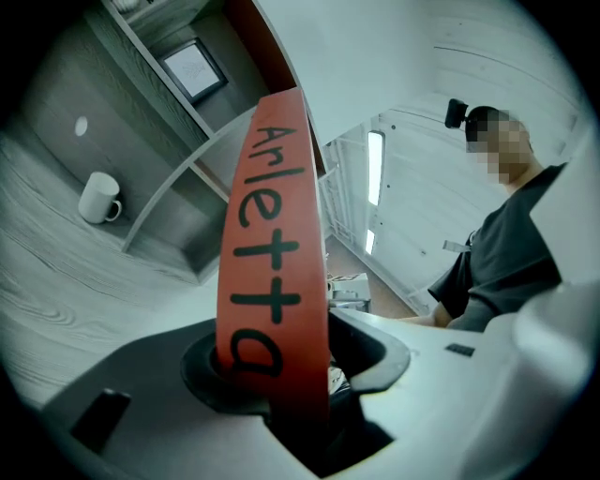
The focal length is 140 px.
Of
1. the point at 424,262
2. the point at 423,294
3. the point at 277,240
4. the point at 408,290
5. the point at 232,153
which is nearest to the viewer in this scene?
the point at 277,240

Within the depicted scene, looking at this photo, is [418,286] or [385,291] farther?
[385,291]

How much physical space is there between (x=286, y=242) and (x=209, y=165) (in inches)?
16.77

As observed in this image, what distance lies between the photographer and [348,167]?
2623mm

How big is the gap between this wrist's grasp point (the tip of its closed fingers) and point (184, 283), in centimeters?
43.0

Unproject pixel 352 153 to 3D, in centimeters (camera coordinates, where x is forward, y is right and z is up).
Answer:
(222.9, 96.6, 158.7)

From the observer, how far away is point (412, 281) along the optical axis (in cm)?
329.6

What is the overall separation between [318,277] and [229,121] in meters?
0.444

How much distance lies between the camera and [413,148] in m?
1.323

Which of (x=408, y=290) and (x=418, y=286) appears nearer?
(x=418, y=286)

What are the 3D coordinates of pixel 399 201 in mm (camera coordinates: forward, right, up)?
(2187, 1803, 720)

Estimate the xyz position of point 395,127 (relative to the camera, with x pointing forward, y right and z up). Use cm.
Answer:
(131.3, 122.6, 146.4)

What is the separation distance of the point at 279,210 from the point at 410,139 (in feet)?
7.344

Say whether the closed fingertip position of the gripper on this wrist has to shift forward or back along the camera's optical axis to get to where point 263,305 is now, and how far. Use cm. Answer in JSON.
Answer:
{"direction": "back", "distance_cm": 5.5}

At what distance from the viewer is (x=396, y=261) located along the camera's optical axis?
11.516ft

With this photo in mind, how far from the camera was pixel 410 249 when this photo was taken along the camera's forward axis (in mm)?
2745

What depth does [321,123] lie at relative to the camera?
437mm

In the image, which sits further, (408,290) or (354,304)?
(408,290)

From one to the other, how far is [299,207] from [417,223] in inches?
117.63

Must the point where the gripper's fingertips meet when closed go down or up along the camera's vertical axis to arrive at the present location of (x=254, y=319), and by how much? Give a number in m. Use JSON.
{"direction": "up", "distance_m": 0.021}

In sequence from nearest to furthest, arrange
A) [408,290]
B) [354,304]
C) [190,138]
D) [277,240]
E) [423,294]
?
[277,240]
[354,304]
[190,138]
[423,294]
[408,290]

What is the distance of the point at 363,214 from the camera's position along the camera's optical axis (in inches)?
134.17

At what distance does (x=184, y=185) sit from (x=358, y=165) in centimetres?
278.0

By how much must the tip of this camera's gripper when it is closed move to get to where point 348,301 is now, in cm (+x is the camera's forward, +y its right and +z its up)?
(9.7, 6.9, -4.2)

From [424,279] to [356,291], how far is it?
4.079 meters

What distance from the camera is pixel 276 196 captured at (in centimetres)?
6.9

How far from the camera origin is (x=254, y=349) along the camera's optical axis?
0.165 ft
